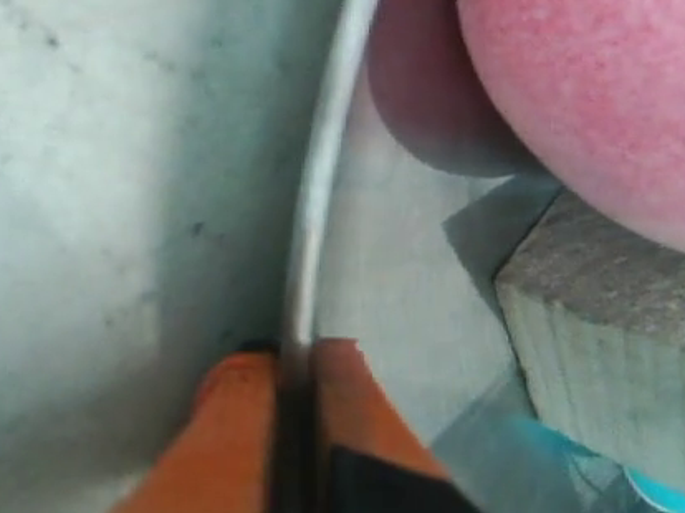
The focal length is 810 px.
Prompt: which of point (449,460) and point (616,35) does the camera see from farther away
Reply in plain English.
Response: Probably point (449,460).

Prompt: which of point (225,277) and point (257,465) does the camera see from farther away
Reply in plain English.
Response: Probably point (225,277).

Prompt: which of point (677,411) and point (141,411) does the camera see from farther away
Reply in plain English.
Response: Probably point (677,411).

